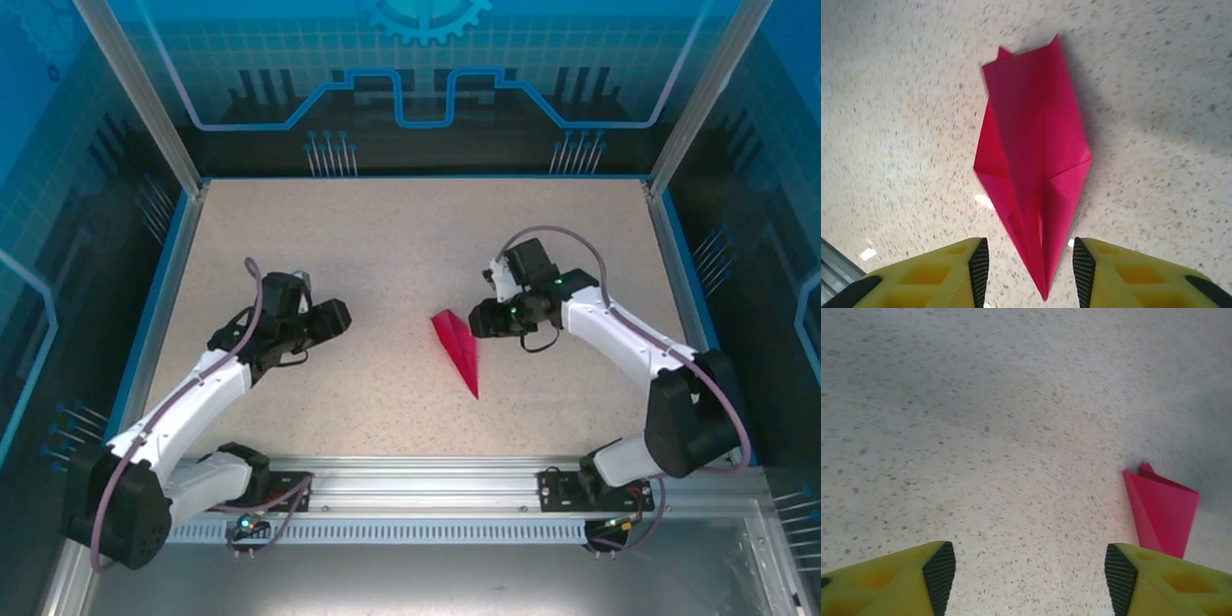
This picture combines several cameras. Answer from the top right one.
Q1. How far must you still advance to be level with the paper plane located at <1036, 166>?
A1. 9.1 centimetres

Q2. How far to the left or right of where the gripper is pointing is the paper plane located at <1036, 166>?
A2. 0.5 centimetres to the right

